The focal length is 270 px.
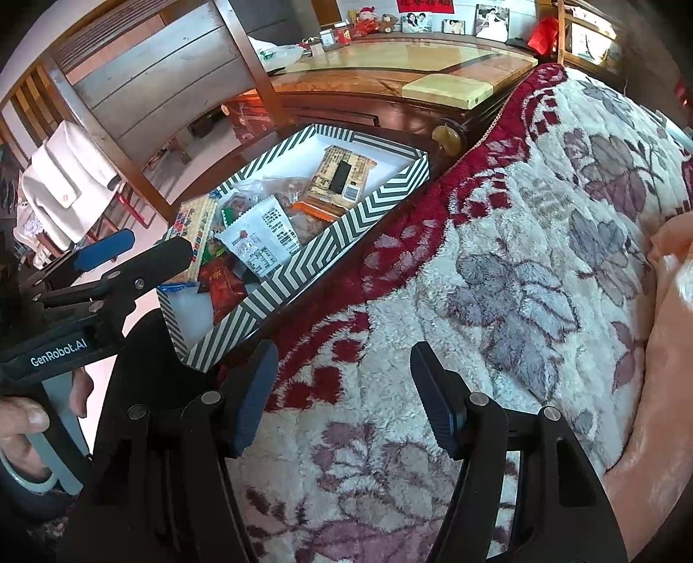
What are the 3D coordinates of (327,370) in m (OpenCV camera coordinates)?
(-0.013, 0.073, 0.216)

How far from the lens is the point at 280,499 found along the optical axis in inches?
6.34

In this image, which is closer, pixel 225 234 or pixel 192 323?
pixel 225 234

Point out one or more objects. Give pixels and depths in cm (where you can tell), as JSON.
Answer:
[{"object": "white garment", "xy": [65, 182]}, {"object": "striped snack box", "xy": [302, 256], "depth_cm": 22.6}, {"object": "red-and-cream floral blanket", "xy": [497, 242], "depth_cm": 23.4}]

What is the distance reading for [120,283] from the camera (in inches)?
3.27

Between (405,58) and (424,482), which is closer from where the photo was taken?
(424,482)

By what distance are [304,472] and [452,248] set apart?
0.795 feet

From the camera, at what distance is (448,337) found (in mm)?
201

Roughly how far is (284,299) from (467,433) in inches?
8.00

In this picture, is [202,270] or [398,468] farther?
[202,270]

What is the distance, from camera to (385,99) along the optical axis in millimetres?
533

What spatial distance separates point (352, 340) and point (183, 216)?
0.24m

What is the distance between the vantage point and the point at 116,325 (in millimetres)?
75

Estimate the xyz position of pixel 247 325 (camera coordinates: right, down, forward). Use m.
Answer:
(-0.085, 0.037, 0.227)

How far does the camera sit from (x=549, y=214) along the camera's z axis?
0.23 m

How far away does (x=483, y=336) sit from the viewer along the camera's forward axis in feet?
0.61

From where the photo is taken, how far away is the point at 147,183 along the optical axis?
1.216ft

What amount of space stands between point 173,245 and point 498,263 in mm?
257
